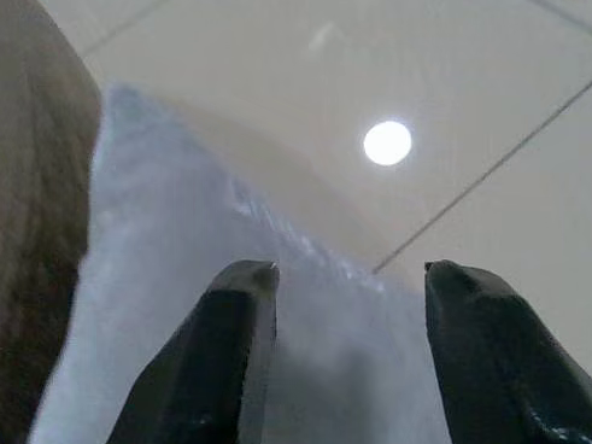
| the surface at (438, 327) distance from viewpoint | 9 centimetres. |
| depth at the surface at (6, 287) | 19 centimetres. |
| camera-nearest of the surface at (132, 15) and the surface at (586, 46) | The surface at (586, 46). |
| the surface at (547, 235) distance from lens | 49 centimetres. |
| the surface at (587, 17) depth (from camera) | 59 centimetres. |
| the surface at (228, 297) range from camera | 8 centimetres. |
